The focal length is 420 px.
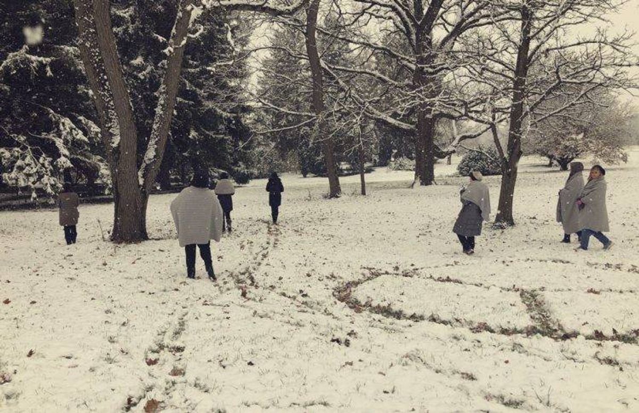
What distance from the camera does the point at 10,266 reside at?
8898 mm

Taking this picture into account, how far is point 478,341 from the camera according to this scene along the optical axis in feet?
15.8

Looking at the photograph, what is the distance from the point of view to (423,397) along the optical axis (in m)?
3.59

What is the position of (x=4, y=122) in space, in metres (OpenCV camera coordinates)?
(-15.31, -4.10, 20.41)

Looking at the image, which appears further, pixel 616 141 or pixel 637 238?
pixel 616 141

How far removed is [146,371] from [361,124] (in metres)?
18.8

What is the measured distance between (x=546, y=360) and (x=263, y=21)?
701 inches

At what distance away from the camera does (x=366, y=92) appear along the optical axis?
87.5 feet

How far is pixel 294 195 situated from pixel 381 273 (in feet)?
56.8

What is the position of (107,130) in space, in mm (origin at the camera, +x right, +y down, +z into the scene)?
(-5308, -1911, 10500)

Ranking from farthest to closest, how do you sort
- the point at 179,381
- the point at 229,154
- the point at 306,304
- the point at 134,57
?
the point at 229,154 > the point at 134,57 > the point at 306,304 > the point at 179,381

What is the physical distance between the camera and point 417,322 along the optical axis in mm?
5512

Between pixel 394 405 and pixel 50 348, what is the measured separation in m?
3.61

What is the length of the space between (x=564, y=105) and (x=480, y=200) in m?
5.09

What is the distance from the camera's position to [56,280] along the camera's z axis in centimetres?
753

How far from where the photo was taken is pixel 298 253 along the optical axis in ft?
32.2

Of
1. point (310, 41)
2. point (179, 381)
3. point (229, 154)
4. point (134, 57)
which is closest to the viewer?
point (179, 381)

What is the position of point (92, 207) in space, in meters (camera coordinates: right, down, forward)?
(-11.68, 0.07, 21.59)

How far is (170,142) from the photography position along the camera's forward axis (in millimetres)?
26391

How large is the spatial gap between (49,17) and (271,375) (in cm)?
2424

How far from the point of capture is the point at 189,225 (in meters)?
7.38

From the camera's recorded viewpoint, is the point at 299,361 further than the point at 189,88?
No

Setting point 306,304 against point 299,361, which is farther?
point 306,304
